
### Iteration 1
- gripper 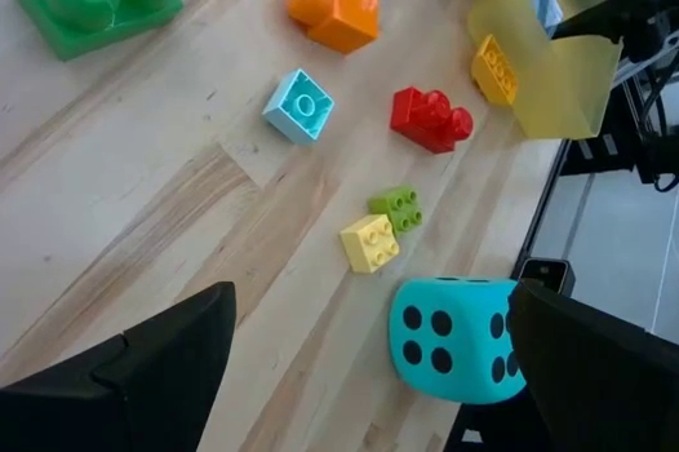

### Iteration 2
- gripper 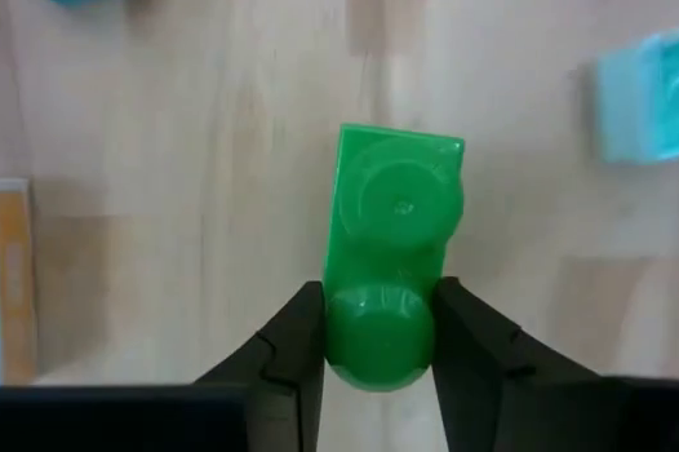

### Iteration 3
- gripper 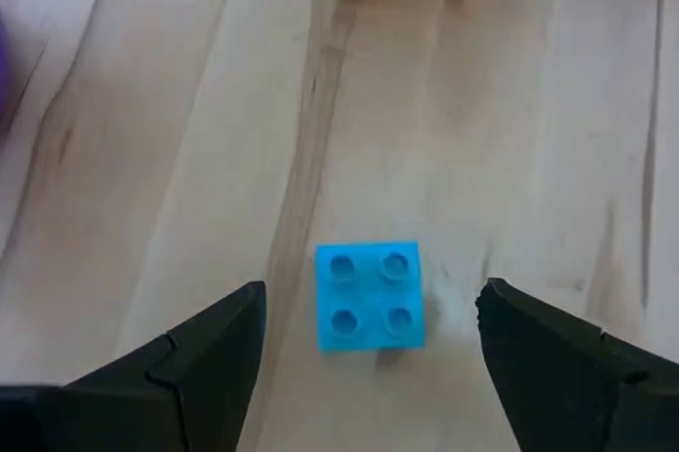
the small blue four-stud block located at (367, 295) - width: 3.2 cm
